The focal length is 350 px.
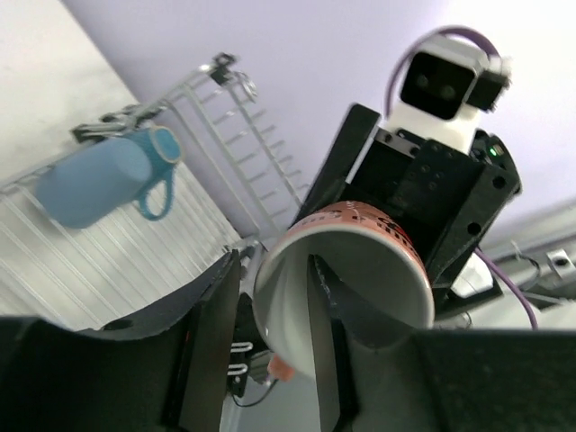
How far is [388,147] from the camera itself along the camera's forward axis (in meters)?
0.247

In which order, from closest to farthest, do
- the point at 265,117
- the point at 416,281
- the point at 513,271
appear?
1. the point at 416,281
2. the point at 265,117
3. the point at 513,271

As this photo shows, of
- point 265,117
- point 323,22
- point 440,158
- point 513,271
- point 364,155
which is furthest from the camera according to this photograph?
point 513,271

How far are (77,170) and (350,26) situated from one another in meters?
0.511

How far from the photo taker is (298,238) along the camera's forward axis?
128mm

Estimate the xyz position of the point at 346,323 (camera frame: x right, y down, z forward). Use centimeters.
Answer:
(1.3, 2.3, 7.8)

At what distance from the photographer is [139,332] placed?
0.218ft

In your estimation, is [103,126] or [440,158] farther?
[103,126]

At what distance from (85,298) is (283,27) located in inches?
21.39

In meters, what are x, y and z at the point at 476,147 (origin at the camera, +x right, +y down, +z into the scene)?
(0.155, -0.058, 0.286)

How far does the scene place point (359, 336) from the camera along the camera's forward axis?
0.218 feet

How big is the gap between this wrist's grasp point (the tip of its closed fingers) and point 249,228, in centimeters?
70.5

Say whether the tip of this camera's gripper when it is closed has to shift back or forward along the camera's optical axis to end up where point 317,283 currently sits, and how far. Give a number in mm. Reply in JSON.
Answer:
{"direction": "back", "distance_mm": 36}

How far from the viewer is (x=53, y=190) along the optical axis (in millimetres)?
367

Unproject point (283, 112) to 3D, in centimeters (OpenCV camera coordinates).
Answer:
(-0.6, -21.5, 71.3)

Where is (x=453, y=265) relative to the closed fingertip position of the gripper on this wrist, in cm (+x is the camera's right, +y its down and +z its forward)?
(10.1, 0.9, 5.0)

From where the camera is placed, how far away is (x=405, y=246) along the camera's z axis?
12.4 centimetres

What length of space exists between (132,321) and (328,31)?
66.7cm

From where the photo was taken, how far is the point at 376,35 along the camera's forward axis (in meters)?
0.625

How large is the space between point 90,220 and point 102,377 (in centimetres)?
40.0

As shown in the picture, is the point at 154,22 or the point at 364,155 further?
the point at 154,22

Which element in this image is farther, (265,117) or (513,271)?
(513,271)

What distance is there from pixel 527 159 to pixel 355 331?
33.65 inches

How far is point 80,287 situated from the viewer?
42.8 centimetres

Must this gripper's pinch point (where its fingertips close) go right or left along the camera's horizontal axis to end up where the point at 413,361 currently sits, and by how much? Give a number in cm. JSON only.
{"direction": "right", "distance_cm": 1.9}

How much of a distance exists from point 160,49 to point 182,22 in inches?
2.62

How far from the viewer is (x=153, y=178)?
0.445m
